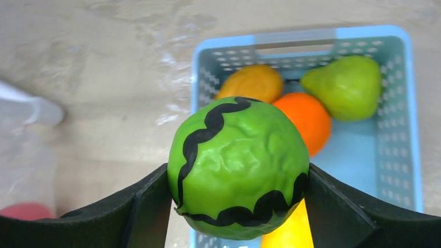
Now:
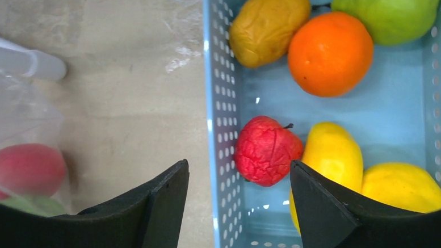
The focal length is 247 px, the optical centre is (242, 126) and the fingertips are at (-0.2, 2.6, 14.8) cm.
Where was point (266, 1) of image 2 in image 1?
[245, 80]
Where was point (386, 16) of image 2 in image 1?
[338, 103]
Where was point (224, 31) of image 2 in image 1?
[210, 99]
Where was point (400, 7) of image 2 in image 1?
[349, 97]
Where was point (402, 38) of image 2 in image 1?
[354, 118]
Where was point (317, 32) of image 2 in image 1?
[285, 111]
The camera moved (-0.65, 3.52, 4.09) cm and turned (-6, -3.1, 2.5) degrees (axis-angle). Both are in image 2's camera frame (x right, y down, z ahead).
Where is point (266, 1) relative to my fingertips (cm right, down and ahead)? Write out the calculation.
Same point in image 1: (245, 80)
Lens distortion: small
Corrected for the turn = (245, 80) rotated by (6, 3.1, -2.5) degrees = (256, 52)
Parallax in y = 52 - 1 = 51 px
Pixels from centre = 52 - 126 = -74 px
Depth = (focal length * move down - pixels from centre * move ahead) / parallax = (247 * 3.52 - (-74) * 4.09) / 51 = (869.44 - (-302.66)) / 51 = 1172.1 / 51 = 23.0 cm
Right of the camera = (x - centre x) * depth / focal length = (266 - 242) * 23.0 / 247 = 2.2 cm
Down from the camera = (y - centre y) * depth / focal length = (1 - 126) * 23.0 / 247 = -11.6 cm
Offset = (right, down, depth) - fingertips = (2.2, -11.6, 23.0) - (-0.2, 2.6, 14.8) = (2.4, -14.2, 8.2) cm
Would the fingertips close on that exact spot? no
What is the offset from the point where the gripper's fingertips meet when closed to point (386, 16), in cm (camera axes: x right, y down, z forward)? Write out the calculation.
Same point in image 1: (338, 103)
Lens distortion: small
Corrected for the turn = (338, 103) rotated by (6, 3.1, -2.5) degrees = (354, 71)
Parallax in y = 71 - 16 = 55 px
Pixels from centre = 71 - 126 = -55 px
Depth = (focal length * move down - pixels from centre * move ahead) / parallax = (247 * 3.52 - (-55) * 4.09) / 55 = (869.44 - (-224.95)) / 55 = 1094.39 / 55 = 19.9 cm
Right of the camera: about 11.8 cm
Down from the camera: about -8.9 cm
Offset = (right, down, depth) - fingertips = (11.8, -8.9, 19.9) - (-0.2, 2.6, 14.8) = (12.0, -11.5, 5.1) cm
Would the fingertips close on that exact spot? no
